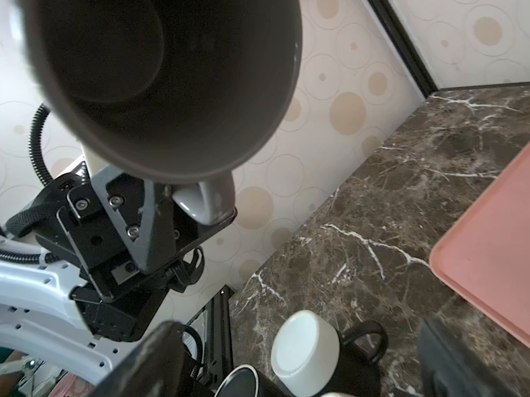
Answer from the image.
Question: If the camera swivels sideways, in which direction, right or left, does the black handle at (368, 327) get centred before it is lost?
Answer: right

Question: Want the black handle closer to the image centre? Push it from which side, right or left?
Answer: right

